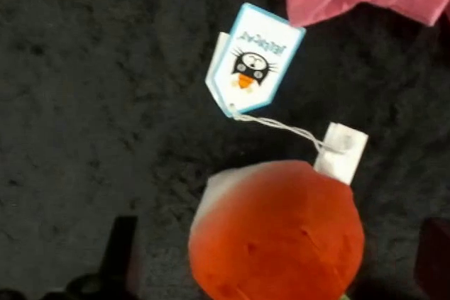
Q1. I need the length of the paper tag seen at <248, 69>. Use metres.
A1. 0.054 metres end to end.

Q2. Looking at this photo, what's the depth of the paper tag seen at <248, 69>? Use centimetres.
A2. It's about 26.4 centimetres away.

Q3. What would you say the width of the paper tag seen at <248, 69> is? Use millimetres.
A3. Somewhere near 36 millimetres.

